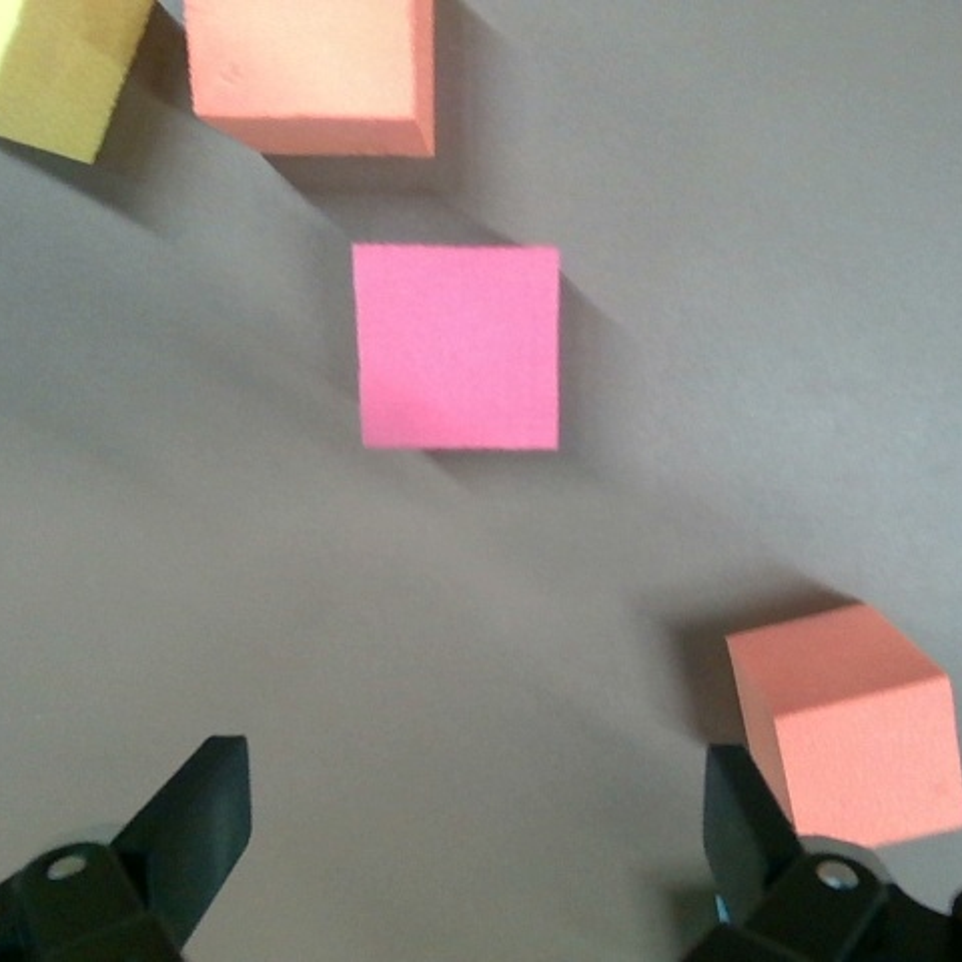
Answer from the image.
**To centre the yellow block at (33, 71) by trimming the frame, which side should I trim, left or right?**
right

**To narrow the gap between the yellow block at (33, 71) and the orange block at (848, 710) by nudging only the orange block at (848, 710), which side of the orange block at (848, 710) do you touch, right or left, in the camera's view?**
right

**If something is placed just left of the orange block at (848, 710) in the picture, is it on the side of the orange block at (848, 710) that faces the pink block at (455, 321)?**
yes

